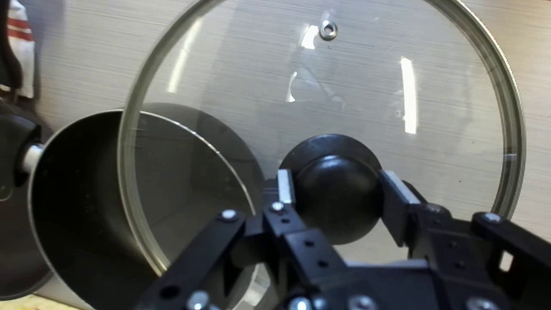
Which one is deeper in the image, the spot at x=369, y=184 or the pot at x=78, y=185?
The pot at x=78, y=185.

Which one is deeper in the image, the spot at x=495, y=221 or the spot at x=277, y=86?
The spot at x=277, y=86.

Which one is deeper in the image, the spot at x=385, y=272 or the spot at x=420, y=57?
The spot at x=420, y=57.

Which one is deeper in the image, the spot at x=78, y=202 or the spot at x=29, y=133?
The spot at x=78, y=202.

